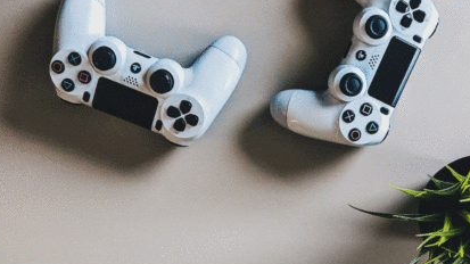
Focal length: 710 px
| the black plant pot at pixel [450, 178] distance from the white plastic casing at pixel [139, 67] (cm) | 27.7 |
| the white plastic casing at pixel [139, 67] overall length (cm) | 15.2 |
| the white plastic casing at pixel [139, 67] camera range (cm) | 59.0 |
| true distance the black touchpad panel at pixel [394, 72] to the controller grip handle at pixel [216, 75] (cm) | 14.9 |
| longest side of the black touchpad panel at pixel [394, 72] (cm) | 5.3 |
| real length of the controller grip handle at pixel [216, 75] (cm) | 8.8 |
